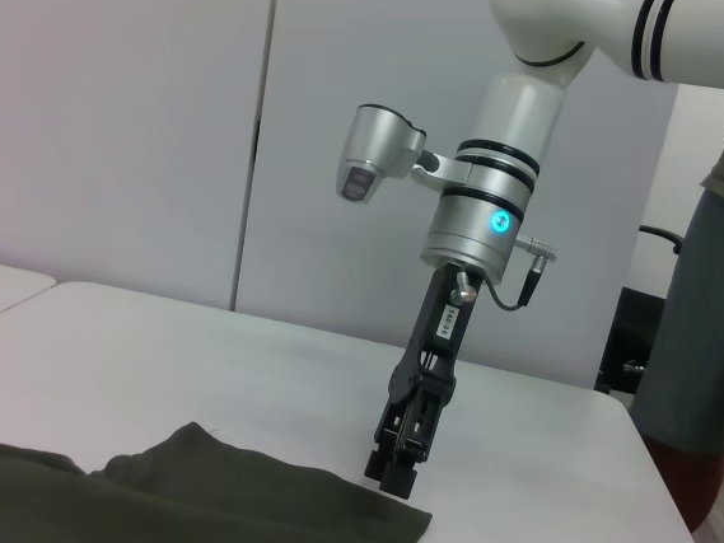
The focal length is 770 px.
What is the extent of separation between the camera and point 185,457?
0.52 meters

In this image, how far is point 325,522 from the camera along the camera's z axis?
0.47m

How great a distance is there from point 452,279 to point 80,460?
264 millimetres

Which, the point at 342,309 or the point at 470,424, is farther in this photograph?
the point at 342,309

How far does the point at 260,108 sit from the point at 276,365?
261 mm

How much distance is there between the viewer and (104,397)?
583mm

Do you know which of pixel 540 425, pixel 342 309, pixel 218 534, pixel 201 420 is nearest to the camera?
pixel 218 534

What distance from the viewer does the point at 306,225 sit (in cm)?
80.2

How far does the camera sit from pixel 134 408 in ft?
1.88

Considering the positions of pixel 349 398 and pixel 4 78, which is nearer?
pixel 349 398

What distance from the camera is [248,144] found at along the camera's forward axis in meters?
0.79

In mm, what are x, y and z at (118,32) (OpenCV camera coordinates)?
(-241, -238, 769)

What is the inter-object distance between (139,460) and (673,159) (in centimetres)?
208.8

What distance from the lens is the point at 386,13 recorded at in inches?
29.26

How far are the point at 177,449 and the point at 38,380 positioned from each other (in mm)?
145

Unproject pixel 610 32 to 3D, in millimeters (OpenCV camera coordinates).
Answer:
(150, -145, 480)

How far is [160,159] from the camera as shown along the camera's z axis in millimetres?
798
